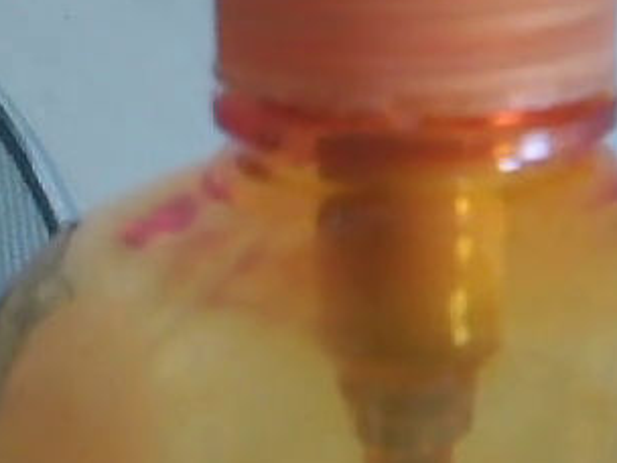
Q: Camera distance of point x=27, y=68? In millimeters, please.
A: 409
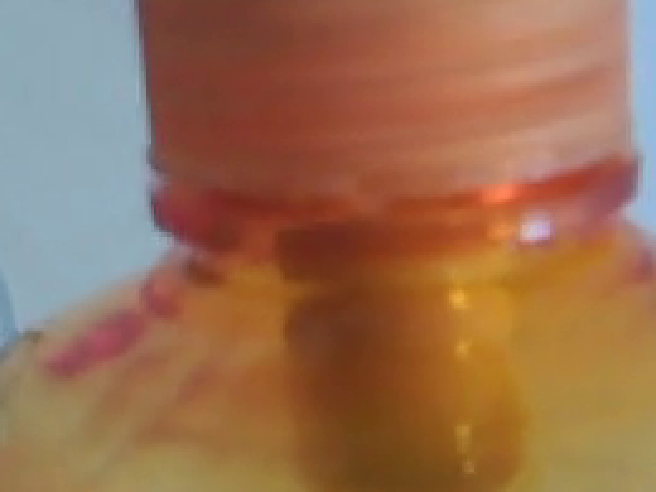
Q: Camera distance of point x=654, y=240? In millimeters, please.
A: 538
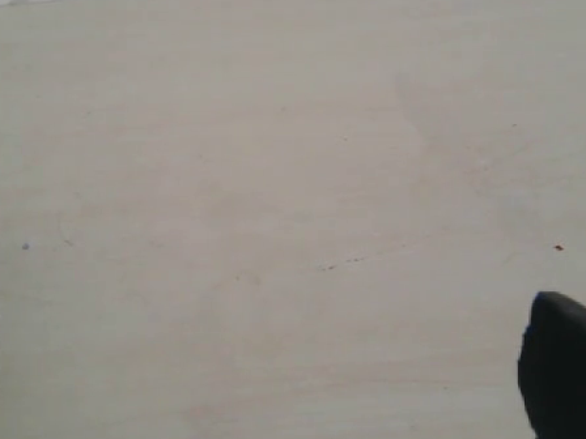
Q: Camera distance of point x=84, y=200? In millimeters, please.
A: 391
